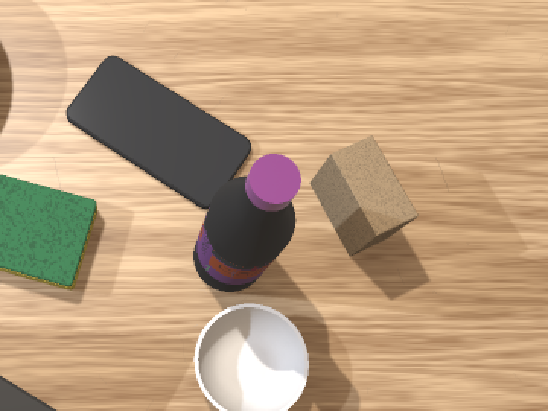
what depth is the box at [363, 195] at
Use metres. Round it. 0.64 metres.
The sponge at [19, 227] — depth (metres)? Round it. 0.64 metres.
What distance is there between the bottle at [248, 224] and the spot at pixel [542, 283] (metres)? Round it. 0.33 metres.
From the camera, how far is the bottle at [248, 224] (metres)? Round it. 0.52 metres.
